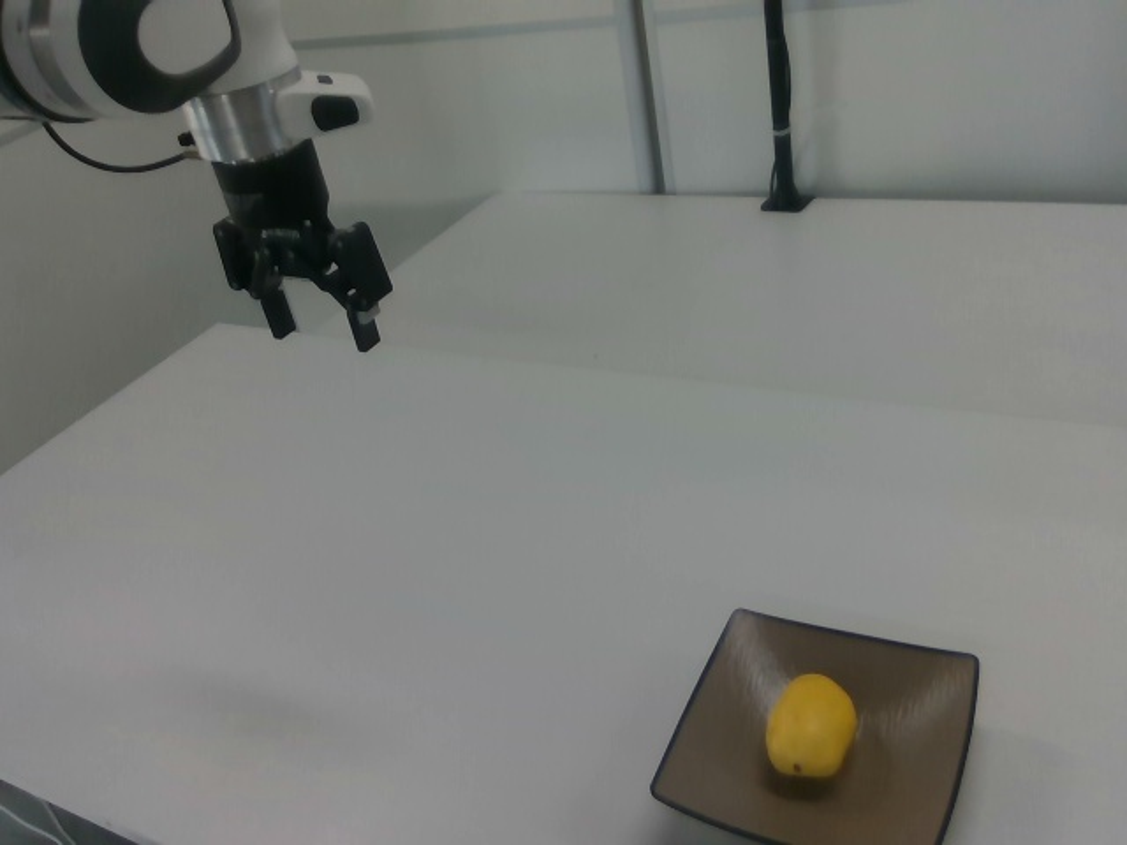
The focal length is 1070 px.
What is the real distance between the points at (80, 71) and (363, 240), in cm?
22.8
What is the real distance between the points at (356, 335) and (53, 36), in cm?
29.9
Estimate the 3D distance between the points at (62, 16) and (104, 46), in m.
0.031
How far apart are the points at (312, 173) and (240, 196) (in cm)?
5.5
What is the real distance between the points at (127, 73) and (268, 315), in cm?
27.6
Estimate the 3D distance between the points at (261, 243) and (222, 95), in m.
0.137
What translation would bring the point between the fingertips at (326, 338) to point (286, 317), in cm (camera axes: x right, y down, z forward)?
-3.8, -1.9, 1.6
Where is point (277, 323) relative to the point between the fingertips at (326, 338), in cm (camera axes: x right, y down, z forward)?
-4.3, -1.4, 0.8
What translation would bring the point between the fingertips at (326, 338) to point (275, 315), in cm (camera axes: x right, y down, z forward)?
-4.4, -1.9, 0.5
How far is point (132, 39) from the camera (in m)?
0.633
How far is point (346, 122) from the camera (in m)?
0.772
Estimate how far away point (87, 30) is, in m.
0.624
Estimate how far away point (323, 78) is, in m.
0.782
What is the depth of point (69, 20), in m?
0.627
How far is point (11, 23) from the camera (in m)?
0.652
